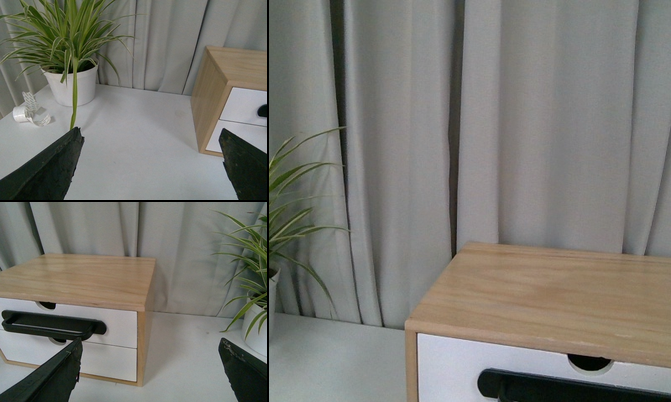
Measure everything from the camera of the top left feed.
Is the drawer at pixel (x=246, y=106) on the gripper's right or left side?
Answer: right
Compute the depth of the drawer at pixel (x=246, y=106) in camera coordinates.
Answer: ~13.0 inches
